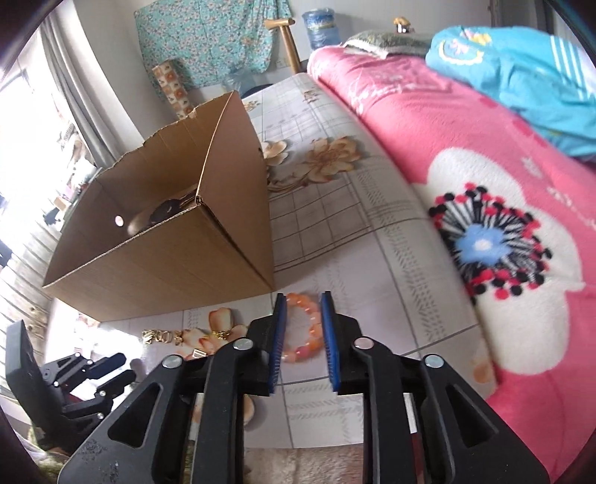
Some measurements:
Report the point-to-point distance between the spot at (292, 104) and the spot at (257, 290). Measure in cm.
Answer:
approx. 38.8 cm
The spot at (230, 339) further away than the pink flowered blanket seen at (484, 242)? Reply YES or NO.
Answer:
YES
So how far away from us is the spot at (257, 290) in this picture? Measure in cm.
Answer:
approx. 18.3 cm
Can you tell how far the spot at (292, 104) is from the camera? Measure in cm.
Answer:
approx. 40.0 cm
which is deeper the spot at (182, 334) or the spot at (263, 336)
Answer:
the spot at (182, 334)
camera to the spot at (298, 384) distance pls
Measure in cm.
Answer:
approx. 14.0 cm
